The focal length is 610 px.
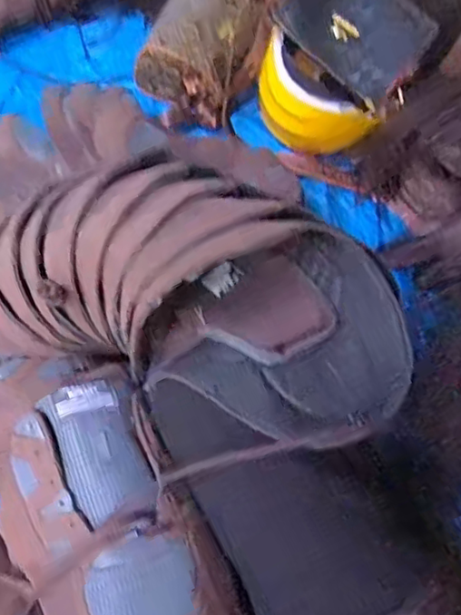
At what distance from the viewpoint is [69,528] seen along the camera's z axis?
1.272ft

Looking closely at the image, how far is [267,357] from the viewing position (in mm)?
422

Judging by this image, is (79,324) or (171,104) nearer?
(79,324)

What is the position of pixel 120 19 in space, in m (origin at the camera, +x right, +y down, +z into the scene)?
(-0.194, -0.505, 1.078)

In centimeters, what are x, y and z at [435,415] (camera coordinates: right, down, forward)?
(29.3, 15.6, 87.9)

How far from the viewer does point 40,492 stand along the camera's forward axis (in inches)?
15.98

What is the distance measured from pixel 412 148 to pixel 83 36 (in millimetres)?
592

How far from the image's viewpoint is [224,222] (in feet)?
1.514

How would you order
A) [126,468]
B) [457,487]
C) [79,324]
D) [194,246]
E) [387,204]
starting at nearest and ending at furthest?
[126,468] < [194,246] < [79,324] < [457,487] < [387,204]

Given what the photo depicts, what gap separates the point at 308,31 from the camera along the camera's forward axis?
89.3 cm

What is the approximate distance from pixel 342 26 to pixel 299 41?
63mm

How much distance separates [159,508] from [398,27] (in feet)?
2.514

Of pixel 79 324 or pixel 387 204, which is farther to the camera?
pixel 387 204

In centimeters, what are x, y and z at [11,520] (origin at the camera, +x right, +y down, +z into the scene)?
(-15.4, 14.9, 41.8)

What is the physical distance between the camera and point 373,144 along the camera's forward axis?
959 mm

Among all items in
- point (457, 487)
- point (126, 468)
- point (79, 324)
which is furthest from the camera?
point (457, 487)

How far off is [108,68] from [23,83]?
6.39 inches

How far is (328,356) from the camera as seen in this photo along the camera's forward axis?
1.399 feet

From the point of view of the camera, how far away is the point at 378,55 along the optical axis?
886mm

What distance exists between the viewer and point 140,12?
110.0 centimetres

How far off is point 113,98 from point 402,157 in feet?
1.445

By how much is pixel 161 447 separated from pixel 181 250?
0.148 m

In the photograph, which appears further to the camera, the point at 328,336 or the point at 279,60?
the point at 279,60
